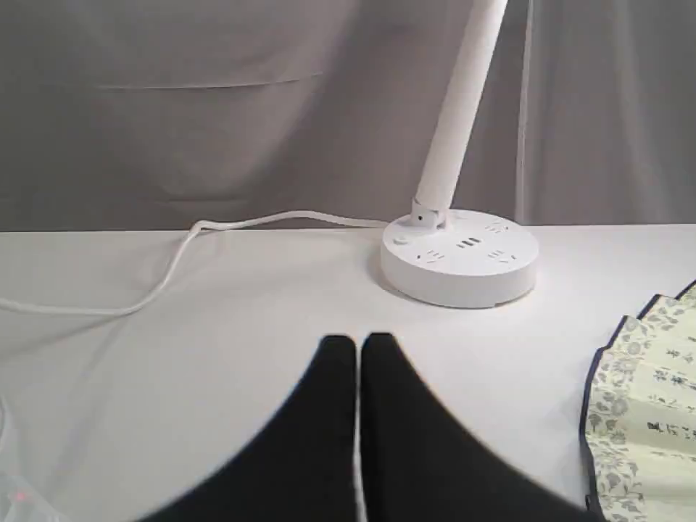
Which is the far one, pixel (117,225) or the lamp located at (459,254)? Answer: pixel (117,225)
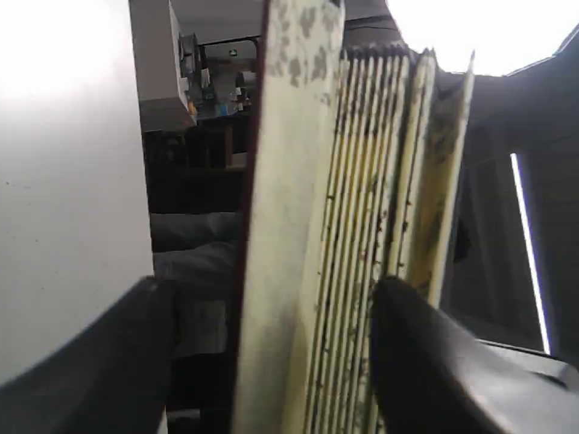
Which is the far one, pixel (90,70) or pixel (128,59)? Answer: pixel (128,59)
